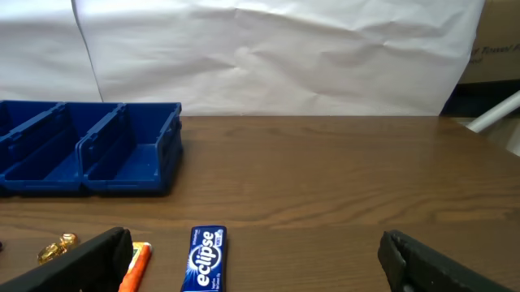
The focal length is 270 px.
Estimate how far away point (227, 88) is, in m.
0.58
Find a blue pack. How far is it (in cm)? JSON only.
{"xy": [206, 258], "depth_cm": 25.9}
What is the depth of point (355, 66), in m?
0.58
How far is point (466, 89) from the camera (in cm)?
76.0
